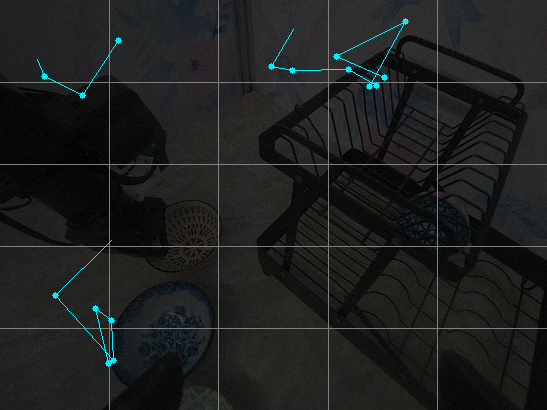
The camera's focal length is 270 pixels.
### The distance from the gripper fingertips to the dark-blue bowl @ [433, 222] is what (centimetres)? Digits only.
13.1

